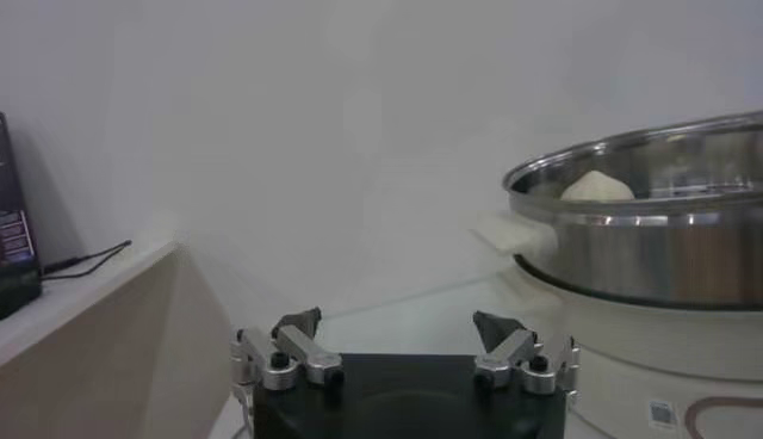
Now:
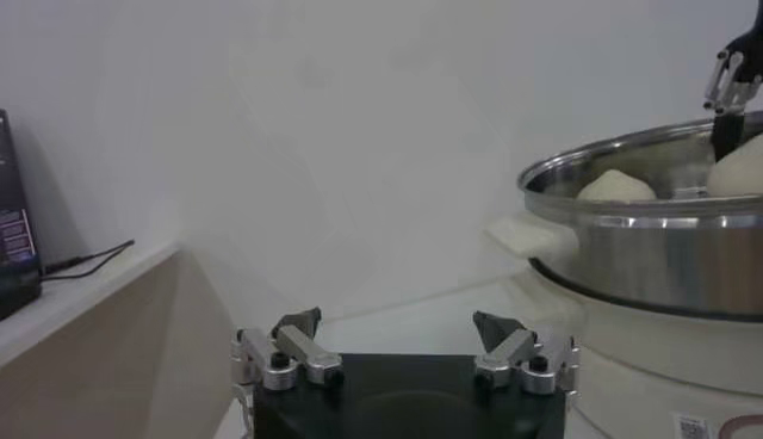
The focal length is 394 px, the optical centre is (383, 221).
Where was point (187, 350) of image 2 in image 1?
[184, 348]
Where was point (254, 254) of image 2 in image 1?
[250, 254]
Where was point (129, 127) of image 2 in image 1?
[126, 129]
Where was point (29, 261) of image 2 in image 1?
[28, 261]
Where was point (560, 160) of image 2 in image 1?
[545, 162]
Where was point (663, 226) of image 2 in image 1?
[637, 223]
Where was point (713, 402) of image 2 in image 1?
[680, 386]
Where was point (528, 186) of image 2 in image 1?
[513, 187]
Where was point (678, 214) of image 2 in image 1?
[650, 212]
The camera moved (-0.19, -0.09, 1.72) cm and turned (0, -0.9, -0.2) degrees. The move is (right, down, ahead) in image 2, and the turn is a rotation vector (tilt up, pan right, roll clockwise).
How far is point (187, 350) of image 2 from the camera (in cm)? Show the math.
Same point in image 1: (184, 348)
Lens distortion: small
Without the rotation = (184, 348) rotated by (0, 0.9, 0.2) degrees = (191, 346)
Disparity in x = 191 - 187 = 4 px, too small to triangulate
Estimated depth ≈ 69.5 cm
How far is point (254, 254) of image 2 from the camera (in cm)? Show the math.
Same point in image 1: (250, 254)
Lens distortion: small
Without the rotation = (250, 254) rotated by (0, 0.9, 0.2) degrees = (257, 253)
Disparity in x = 257 - 254 = 3 px, too small to triangulate
Estimated depth ≈ 65.0 cm
